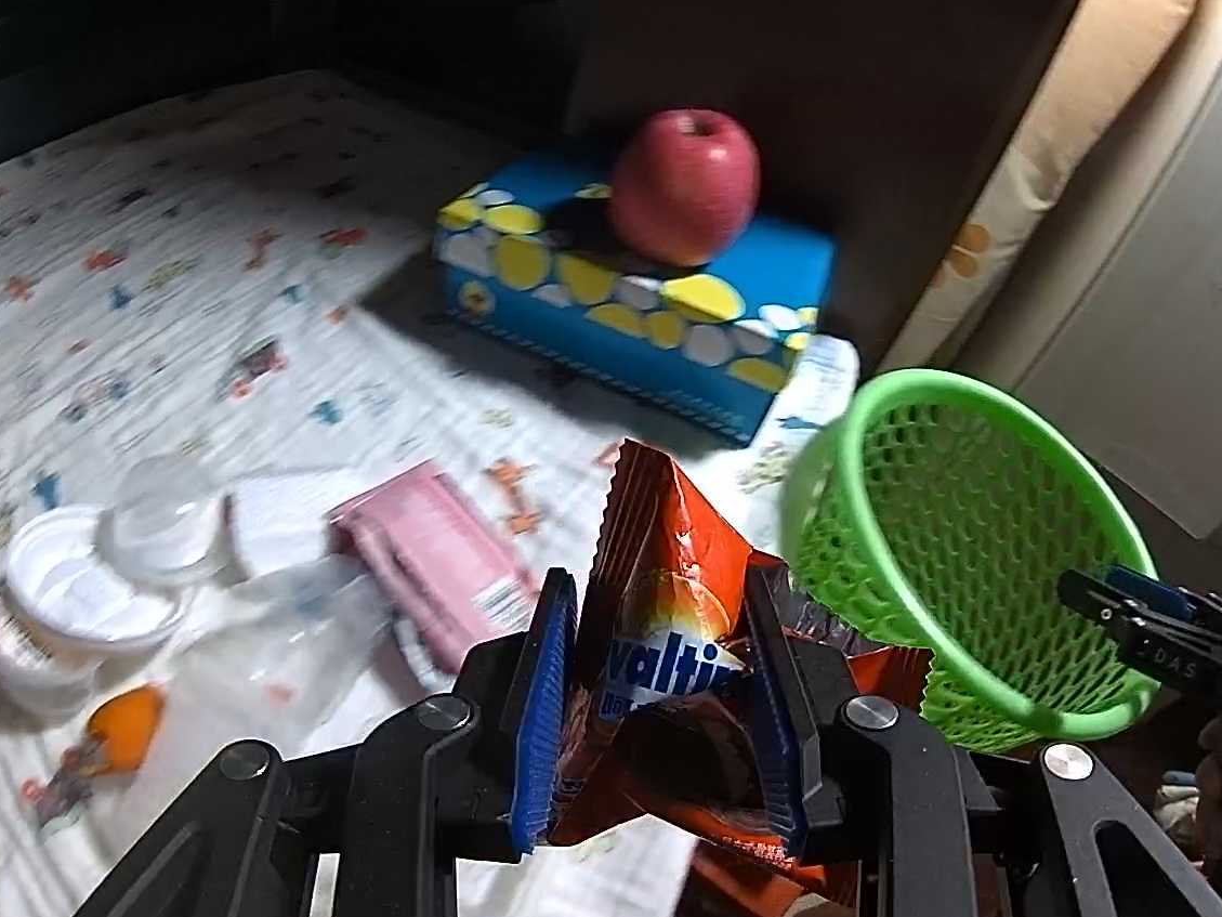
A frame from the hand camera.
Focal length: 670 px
If the pink pack and the apple were both pushed leftward across the camera's view, which of the apple or the pink pack would be in the lead? the pink pack
Should the camera swing left or right to bring the pink pack toward the centre of the view? left
